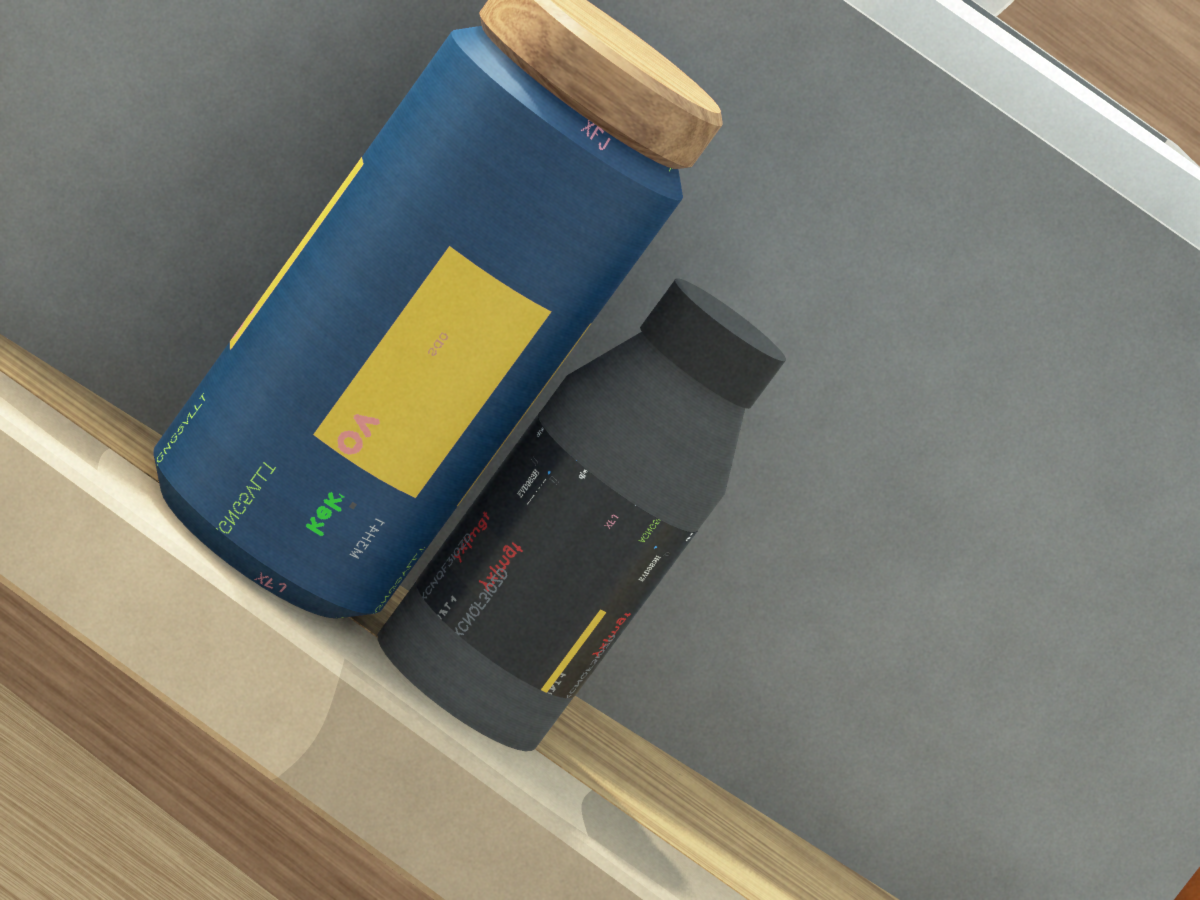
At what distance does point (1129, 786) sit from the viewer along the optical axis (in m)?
1.13

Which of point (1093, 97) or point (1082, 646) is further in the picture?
point (1093, 97)

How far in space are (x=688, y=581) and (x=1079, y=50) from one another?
103.40 inches

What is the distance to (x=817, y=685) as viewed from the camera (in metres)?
1.11

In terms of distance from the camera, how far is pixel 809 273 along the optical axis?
1078 mm

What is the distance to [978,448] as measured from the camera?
3.604ft

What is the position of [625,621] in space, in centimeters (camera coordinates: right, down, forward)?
(0.6, 3.8, 102.5)

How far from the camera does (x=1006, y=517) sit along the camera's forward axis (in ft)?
3.63

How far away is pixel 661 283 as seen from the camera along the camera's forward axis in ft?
3.52

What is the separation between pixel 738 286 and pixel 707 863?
13.4 cm

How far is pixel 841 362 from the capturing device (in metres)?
1.09

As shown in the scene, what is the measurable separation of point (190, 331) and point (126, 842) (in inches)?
106.82

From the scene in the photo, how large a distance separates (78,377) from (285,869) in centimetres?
281.9

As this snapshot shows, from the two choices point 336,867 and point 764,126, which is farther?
point 336,867

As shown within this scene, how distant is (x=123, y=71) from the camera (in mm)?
1038

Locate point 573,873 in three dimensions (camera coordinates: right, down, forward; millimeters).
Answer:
(-6, 90, 996)
